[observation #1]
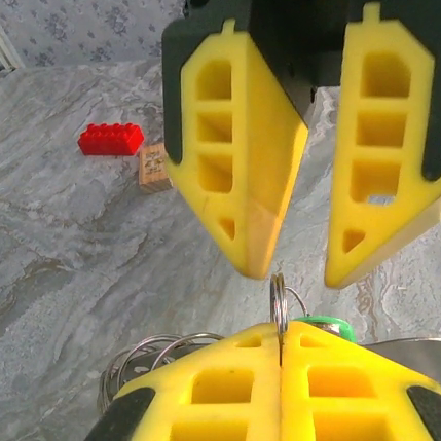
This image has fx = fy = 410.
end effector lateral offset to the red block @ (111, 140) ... Left 7.1 inches.
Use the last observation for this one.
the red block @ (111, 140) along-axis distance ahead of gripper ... 13.8 inches.
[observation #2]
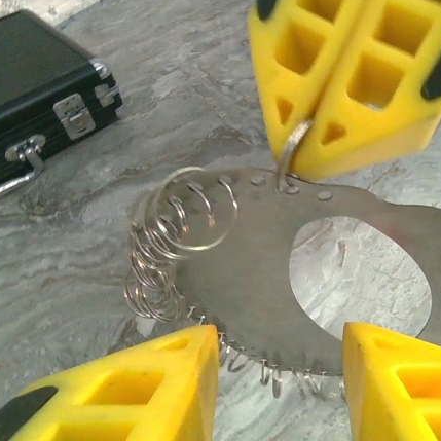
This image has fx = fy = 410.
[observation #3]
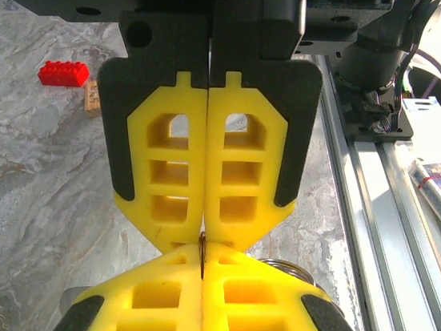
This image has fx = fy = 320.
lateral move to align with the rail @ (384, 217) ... Right 6.7 inches.
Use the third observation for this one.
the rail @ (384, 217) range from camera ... 11.2 inches.
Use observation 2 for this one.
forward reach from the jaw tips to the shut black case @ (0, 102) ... 10.8 inches.
